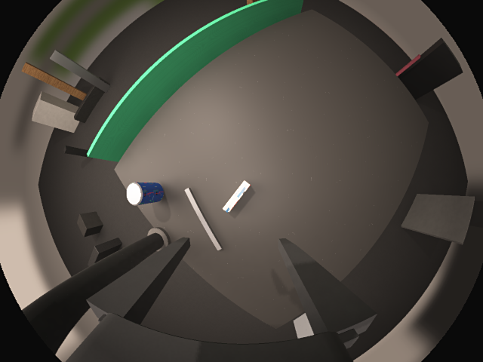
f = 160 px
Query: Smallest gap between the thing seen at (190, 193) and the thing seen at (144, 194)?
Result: about 85 mm
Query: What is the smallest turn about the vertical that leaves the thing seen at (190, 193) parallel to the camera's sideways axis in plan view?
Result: about 62 degrees
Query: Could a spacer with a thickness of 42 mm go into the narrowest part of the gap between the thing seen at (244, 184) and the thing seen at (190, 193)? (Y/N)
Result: Y
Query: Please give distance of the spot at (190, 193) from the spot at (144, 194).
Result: about 141 mm
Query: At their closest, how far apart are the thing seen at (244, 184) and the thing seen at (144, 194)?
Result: about 214 mm
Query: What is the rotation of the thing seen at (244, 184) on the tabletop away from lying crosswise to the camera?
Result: about 52 degrees
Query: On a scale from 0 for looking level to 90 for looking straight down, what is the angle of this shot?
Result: about 86 degrees
